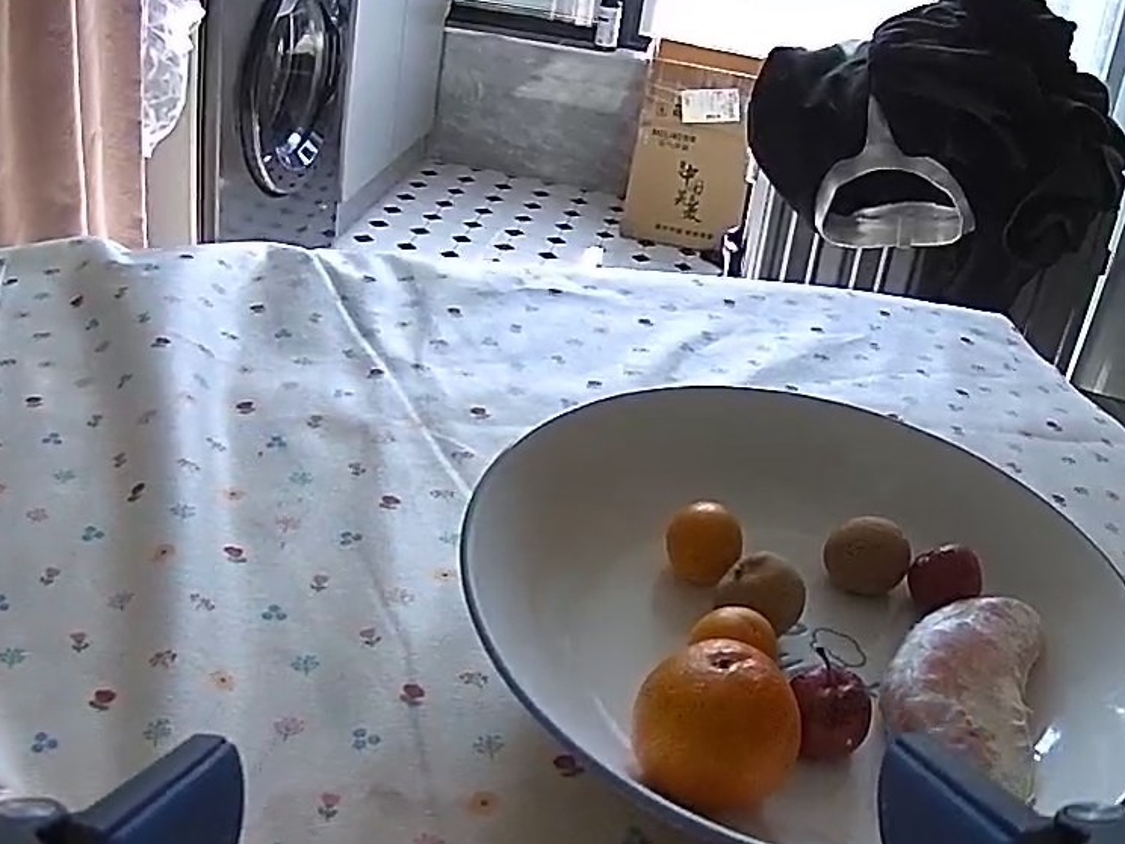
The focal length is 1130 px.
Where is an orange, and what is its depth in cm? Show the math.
Position in the image: (715, 705)
Edge pixels: (632, 726), (799, 726)
Size in pixels = 799 − 632 = 167 px
Physical size ≈ 4.0 cm
Depth = focal length × physical size / size in pixels = 1130 × 4.0 / 167 = 27.1 cm
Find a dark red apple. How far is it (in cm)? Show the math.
Position in the image: (833, 705)
Edge pixels: (828, 659), (839, 757)
Size in pixels = √((839 − 828)² + (757 − 659)²) = 99 px
Physical size ≈ 2.6 cm
Depth = focal length × physical size / size in pixels = 1130 × 2.6 / 99 = 29.7 cm
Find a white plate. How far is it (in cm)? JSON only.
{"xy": [573, 596], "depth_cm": 32.4}
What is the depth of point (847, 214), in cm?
124.1
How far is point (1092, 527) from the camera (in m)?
0.42
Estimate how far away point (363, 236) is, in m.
2.36
